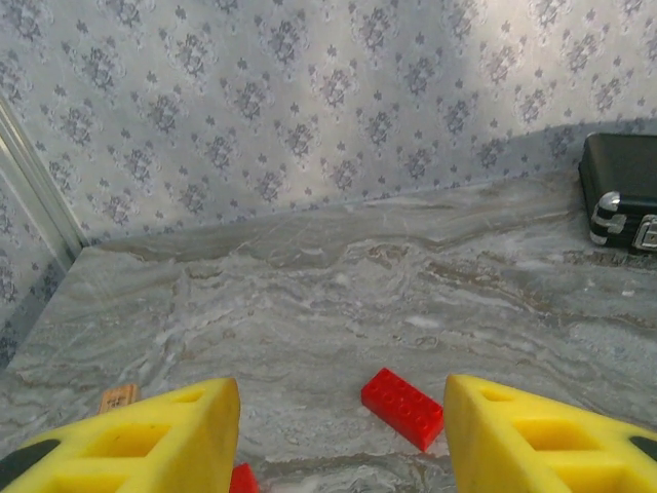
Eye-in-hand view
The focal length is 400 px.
Operator: closest to cam between pixel (556, 441) and the red brick near (402, 408)?
Robot: Pixel (556, 441)
Operator: Depth of pixel (555, 308) from the viewer?
Robot: 401 mm
Operator: Using depth, how far is the red brick near (402, 408) from pixel (581, 295)?
Robot: 238 mm
